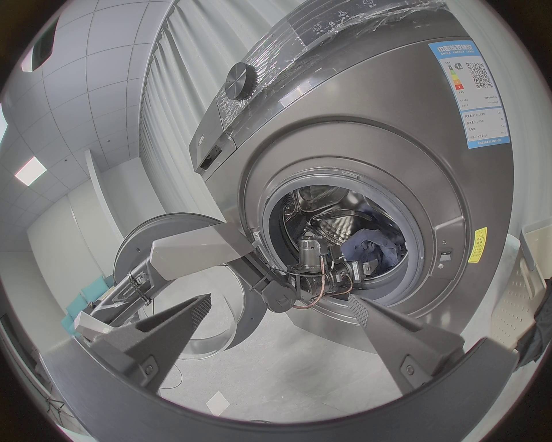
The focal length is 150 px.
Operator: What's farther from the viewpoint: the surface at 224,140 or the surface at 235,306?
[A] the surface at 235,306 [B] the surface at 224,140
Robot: A
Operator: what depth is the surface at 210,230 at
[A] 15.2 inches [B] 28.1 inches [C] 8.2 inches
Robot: C
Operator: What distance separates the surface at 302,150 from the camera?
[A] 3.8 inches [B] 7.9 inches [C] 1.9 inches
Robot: B
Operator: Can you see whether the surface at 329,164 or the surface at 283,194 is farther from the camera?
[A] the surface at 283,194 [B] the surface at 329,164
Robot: A
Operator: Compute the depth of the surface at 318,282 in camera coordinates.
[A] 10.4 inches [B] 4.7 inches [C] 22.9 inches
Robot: A
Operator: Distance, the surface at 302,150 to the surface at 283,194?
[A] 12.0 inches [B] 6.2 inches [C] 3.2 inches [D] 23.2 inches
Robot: C
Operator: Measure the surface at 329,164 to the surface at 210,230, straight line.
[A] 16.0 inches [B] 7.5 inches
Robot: B
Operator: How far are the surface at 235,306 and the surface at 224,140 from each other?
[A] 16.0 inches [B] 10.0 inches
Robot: A
